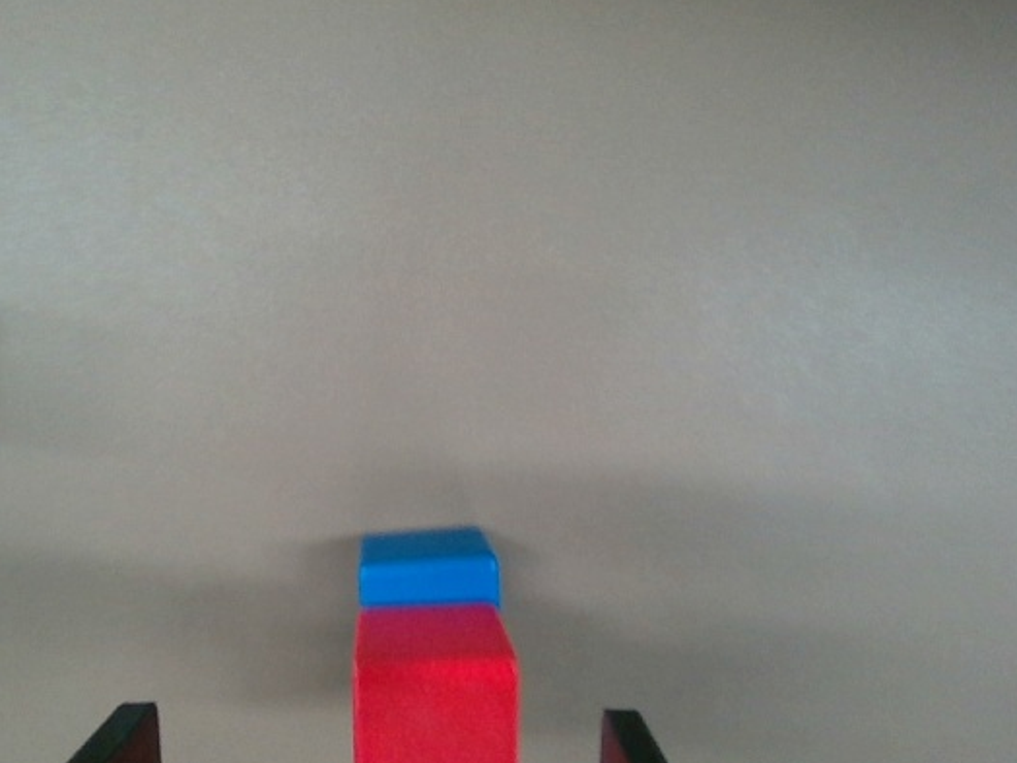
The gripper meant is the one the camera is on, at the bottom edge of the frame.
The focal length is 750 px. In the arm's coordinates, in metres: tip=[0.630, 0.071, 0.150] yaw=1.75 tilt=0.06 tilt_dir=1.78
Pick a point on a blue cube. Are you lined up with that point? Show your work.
Blue cube: at (435, 565)
Where the gripper would land: (386, 592)
Error right in the picture ~ 0.018 m
Error up in the picture ~ 0.008 m
Picture right, in the arm's axes = (cos(yaw), sin(yaw)) = (cos(1.75), sin(1.75)) = (-0.178, 0.984)
Picture up, in the arm's axes = (-sin(yaw), cos(yaw)) = (-0.984, -0.178)
Move = error right * picture right + error up * picture up = 0.018 * (-0.178, 0.984) + 0.008 * (-0.984, -0.178) = (-0.011, 0.016) m
Goal = tip + move = (0.630, 0.071) + (-0.011, 0.016) = (0.619, 0.087) m
Distance to move = sqrt((-0.011)**2 + 0.016**2) = 0.019 m
Lined up (within 0.02 m)? 0.019 < 0.02, so yes
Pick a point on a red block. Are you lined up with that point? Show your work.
Red block: at (435, 664)
Where the gripper would land: (386, 592)
Error right in the picture ~ 0.014 m
Error up in the picture ~ -0.008 m
Picture right, in the arm's axes = (cos(yaw), sin(yaw)) = (cos(1.75), sin(1.75)) = (-0.178, 0.984)
Picture up, in the arm's axes = (-sin(yaw), cos(yaw)) = (-0.984, -0.178)
Move = error right * picture right + error up * picture up = 0.014 * (-0.178, 0.984) + (-0.008) * (-0.984, -0.178) = (0.005, 0.015) m
Goal = tip + move = (0.630, 0.071) + (0.005, 0.015) = (0.635, 0.086) m
Distance to move = sqrt(0.005**2 + 0.015**2) = 0.016 m
Lined up (within 0.02 m)? 0.016 < 0.02, so yes
